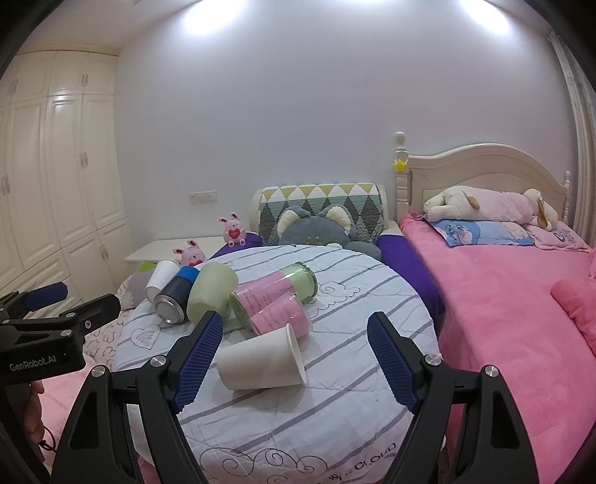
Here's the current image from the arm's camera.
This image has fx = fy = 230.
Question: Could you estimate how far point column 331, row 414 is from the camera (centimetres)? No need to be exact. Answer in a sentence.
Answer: Measured from the camera, point column 331, row 414 is 19 centimetres away.

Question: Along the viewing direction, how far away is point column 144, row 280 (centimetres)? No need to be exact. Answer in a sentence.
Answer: In this image, the depth of point column 144, row 280 is roughly 114 centimetres.

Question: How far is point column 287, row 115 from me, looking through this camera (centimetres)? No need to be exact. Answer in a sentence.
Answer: As far as I can tell, point column 287, row 115 is 115 centimetres from the camera.

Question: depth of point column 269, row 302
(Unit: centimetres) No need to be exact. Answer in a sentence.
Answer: From the lens, point column 269, row 302 is about 32 centimetres away.

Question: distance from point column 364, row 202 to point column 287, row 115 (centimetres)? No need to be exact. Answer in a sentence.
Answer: A string stretched from point column 364, row 202 to point column 287, row 115 would measure 67 centimetres.

